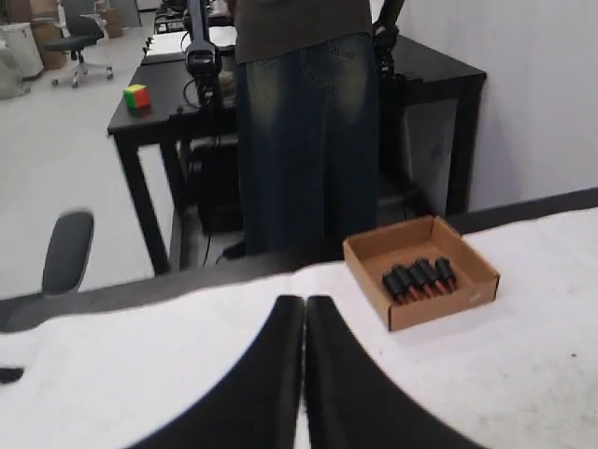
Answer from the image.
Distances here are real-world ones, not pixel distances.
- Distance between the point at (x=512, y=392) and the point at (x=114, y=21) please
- Roughly 537 cm.
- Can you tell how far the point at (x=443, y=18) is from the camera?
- Roughly 169 cm.
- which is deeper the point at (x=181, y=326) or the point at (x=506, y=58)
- The point at (x=506, y=58).
